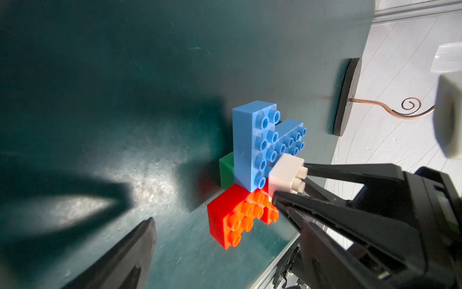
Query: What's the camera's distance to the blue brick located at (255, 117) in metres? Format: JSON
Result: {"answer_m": 0.11}
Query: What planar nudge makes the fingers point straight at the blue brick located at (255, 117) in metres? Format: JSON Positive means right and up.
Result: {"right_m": 0.02, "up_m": 0.05}
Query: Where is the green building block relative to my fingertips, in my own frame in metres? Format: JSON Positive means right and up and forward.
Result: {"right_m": 0.00, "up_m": 0.01, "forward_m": 0.06}
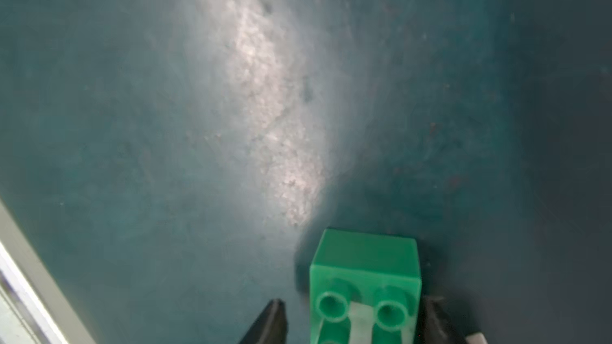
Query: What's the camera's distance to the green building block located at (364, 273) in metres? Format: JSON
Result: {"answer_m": 0.08}
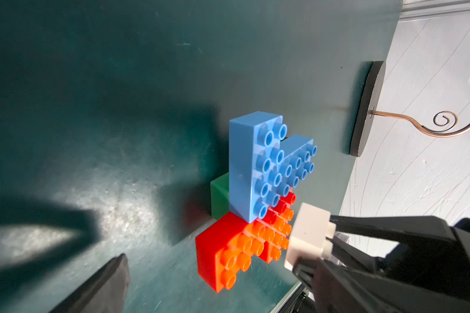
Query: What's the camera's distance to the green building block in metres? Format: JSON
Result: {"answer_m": 0.15}
